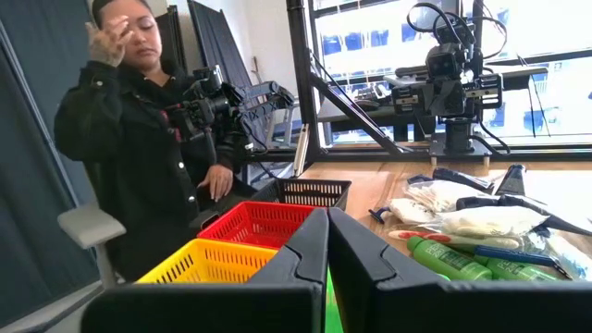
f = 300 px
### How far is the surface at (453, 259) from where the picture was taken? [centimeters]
33.1

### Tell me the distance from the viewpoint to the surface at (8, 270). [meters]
1.214

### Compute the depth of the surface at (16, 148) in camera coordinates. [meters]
1.257

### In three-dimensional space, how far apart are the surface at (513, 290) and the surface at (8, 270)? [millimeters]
1746

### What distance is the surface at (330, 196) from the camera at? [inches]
21.2

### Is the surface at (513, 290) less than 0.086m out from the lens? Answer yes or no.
yes

